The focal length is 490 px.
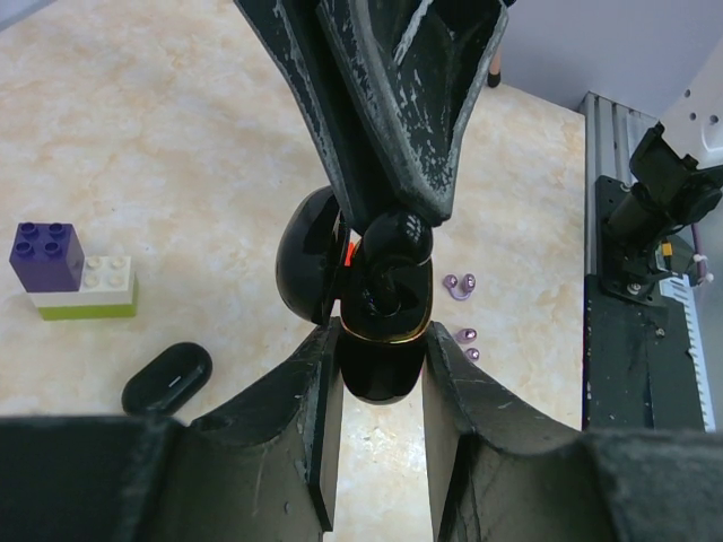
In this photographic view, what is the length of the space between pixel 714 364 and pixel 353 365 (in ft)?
1.697

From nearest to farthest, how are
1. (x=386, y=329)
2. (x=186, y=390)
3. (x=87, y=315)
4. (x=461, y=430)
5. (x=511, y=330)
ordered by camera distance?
(x=461, y=430) → (x=386, y=329) → (x=186, y=390) → (x=87, y=315) → (x=511, y=330)

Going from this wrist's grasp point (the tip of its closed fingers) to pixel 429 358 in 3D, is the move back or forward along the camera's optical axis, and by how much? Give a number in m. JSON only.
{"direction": "back", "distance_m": 0.035}

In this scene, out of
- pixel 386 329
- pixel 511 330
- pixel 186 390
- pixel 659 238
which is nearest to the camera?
pixel 386 329

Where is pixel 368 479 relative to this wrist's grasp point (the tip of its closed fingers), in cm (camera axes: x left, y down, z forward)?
(0.0, 13.3, 20.8)

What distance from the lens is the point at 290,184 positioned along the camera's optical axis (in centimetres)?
51.4

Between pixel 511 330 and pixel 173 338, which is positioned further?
pixel 511 330

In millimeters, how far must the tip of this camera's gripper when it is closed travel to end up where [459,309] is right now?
326

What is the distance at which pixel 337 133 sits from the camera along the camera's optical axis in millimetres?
107

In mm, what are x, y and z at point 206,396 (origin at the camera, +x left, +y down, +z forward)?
(115, 94, 368)

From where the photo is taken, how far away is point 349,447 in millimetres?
367

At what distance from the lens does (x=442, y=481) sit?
8.9 centimetres

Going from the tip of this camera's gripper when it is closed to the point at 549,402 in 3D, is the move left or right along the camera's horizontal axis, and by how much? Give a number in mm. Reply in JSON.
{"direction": "right", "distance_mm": 160}

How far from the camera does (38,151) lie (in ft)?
1.540

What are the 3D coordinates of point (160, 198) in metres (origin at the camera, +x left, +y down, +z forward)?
(0.189, -0.069, 0.467)

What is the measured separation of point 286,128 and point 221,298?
240 millimetres

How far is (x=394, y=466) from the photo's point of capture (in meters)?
0.366

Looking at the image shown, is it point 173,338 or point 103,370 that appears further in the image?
point 173,338

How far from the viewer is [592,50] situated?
0.722 m

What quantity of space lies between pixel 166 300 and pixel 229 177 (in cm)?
15.5

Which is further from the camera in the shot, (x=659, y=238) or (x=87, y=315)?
(x=659, y=238)

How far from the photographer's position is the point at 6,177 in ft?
1.458

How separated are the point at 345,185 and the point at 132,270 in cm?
32.8

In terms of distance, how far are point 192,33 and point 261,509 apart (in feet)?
2.295

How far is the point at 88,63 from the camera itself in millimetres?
558

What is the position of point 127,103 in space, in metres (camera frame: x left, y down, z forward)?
(0.253, -0.181, 0.534)

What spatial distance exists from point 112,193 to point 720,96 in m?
0.543
